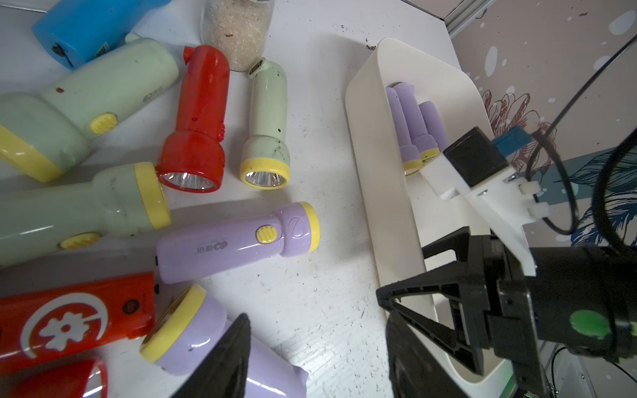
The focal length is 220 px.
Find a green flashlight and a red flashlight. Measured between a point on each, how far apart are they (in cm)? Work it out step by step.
Green flashlight: at (273, 163), depth ≈ 19.0 cm
Red flashlight: at (191, 165), depth ≈ 15.9 cm
Offset across the image ≈ 5.2 cm
Depth offset = 19.0 − 15.9 = 3.1 cm
Total distance = √(offset across the image² + depth offset²) = √(5.2² + 3.1²) = 6.1 cm
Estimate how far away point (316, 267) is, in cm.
23.7
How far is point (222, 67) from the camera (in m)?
0.202
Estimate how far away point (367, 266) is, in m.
0.271
